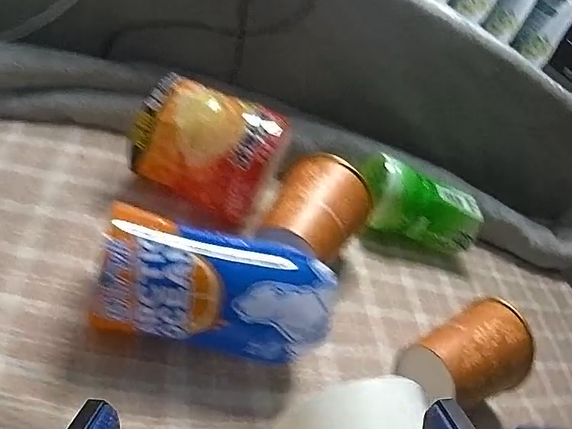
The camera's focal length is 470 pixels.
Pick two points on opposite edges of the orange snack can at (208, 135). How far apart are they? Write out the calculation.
Real span ≈ 7.6 cm
Edges: (177, 194), (231, 95)
Apparent span = √((231 - 177)² + (194 - 95)²) = 113 px
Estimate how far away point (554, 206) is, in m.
0.537
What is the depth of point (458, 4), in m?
0.510
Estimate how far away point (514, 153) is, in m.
0.470
